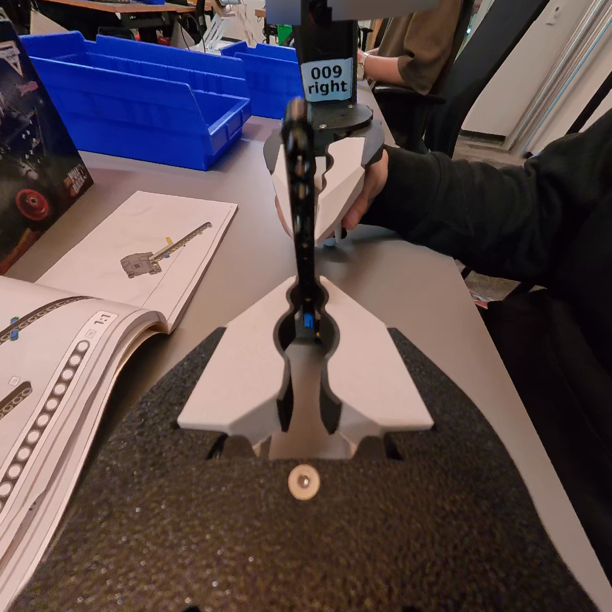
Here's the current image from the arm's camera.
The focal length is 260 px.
Find the depth of the open instruction booklet at (139, 245).
Approximately 10.3 in.

Check whether the blue pin at (308, 320) lies at a greater depth than the lego beam at (302, 212). Reply YES or NO.
YES.

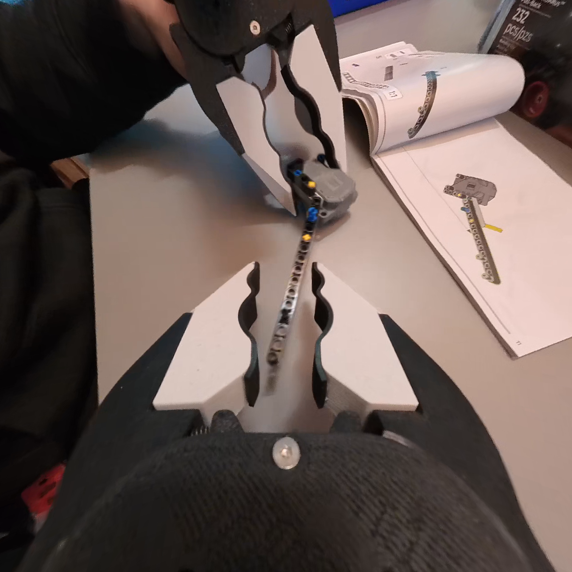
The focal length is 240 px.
Find the depth of the spot at (197, 386).
Approximately 2.6 in.

Check whether the dark set box at (532, 46) lies at a greater depth than the long black beam at (294, 294). Reply YES or NO.
YES.

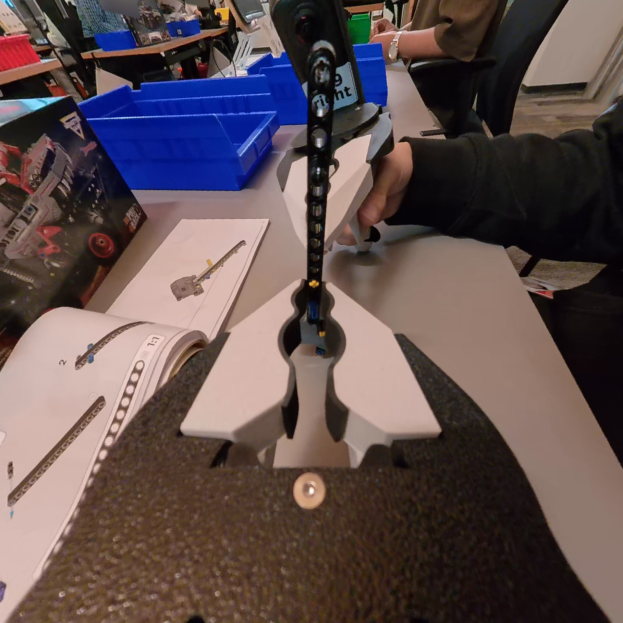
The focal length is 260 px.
Find the depth of the open instruction booklet at (50, 421).
Approximately 6.8 in.

Check whether the blue pin at (313, 310) lies at a greater depth than the spot at (299, 347). Reply YES or NO.
NO.

